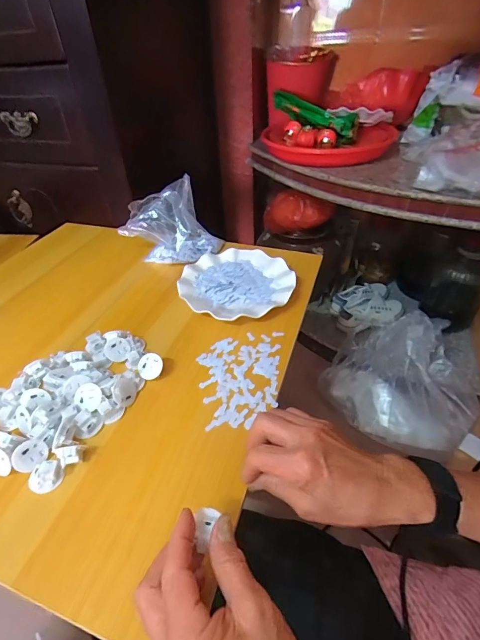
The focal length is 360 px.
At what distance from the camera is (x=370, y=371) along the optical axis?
0.975m

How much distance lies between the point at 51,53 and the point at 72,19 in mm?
76

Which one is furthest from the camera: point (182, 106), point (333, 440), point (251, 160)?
point (251, 160)

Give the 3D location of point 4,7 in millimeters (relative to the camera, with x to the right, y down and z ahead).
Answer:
(-394, -523, 580)

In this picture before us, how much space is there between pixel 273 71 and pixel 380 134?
370mm

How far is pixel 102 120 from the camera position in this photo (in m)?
0.647

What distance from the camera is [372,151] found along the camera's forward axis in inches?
33.89

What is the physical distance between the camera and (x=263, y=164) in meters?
1.093

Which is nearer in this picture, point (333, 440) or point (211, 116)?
point (333, 440)

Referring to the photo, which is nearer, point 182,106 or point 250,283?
point 250,283

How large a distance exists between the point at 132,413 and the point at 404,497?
28.7 centimetres

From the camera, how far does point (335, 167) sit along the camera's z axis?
89.1 centimetres

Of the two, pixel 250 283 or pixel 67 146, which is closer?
pixel 250 283

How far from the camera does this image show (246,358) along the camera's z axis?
476 millimetres

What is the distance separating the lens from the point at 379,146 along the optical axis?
871mm

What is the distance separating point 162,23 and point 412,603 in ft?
4.199

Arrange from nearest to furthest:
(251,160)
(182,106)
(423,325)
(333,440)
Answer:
1. (333,440)
2. (423,325)
3. (182,106)
4. (251,160)

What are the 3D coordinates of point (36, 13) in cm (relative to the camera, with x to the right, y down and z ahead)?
(-33.6, -50.6, 57.3)

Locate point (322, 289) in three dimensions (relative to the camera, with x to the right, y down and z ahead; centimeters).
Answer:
(32.3, -12.1, 141.5)

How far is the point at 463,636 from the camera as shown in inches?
13.81

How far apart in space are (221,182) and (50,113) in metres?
0.616

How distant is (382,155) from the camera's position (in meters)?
0.888

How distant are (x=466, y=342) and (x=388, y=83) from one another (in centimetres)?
80.4
